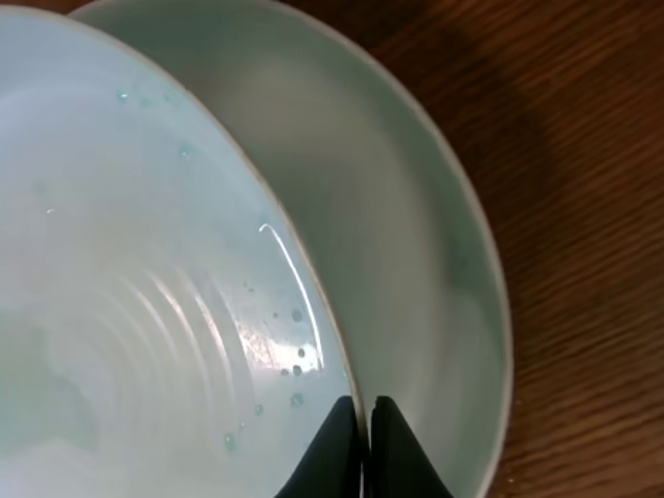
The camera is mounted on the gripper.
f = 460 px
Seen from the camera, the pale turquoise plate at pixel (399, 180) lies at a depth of 4.9 inches.
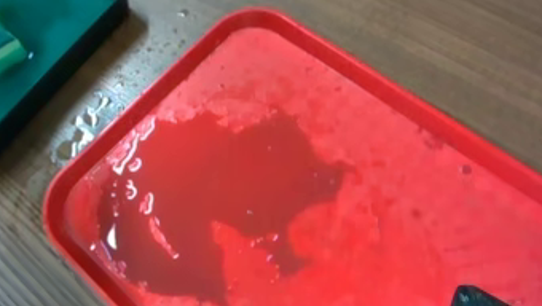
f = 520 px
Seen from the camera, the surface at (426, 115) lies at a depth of 18.3 inches.
